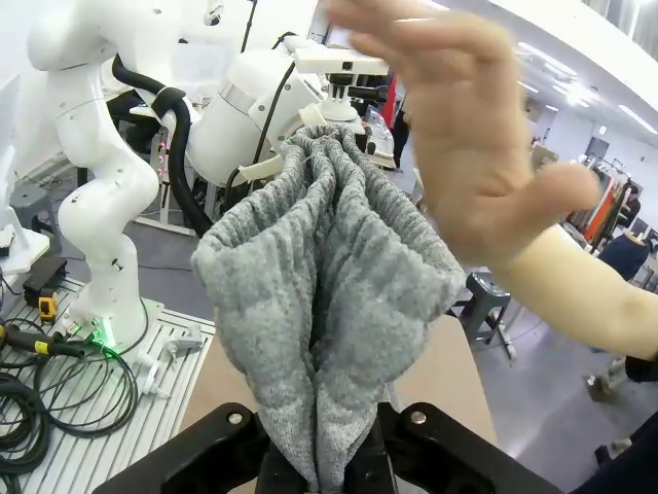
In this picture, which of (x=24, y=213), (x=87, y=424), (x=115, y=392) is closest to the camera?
(x=87, y=424)

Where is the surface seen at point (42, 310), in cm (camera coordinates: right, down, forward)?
(-68.2, 12.2, 69.9)

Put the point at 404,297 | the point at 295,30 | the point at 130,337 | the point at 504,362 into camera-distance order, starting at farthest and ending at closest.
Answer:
the point at 295,30, the point at 504,362, the point at 130,337, the point at 404,297

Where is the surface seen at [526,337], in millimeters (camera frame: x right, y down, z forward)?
(1534, 602, 2569)

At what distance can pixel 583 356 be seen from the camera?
8.301 ft

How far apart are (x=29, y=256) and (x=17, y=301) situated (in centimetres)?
13.1

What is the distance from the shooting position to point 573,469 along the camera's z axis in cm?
154.2

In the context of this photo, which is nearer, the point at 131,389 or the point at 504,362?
the point at 131,389

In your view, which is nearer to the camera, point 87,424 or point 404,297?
point 404,297

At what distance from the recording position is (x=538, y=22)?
10.218 ft

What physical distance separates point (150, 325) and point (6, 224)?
1.771 ft

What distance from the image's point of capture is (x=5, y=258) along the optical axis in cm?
72.7

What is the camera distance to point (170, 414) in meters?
0.666

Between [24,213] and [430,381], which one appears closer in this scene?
[430,381]

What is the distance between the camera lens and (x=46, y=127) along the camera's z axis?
7.822ft

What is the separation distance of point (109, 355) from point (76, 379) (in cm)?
9.6

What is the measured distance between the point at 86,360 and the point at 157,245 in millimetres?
1819

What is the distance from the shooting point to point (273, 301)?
0.247 ft

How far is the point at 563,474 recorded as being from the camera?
59.28 inches

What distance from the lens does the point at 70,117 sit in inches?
20.31

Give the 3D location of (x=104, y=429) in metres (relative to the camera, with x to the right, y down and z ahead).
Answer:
(-0.430, 0.326, 0.572)

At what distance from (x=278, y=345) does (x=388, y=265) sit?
28mm

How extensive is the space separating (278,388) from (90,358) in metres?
0.815
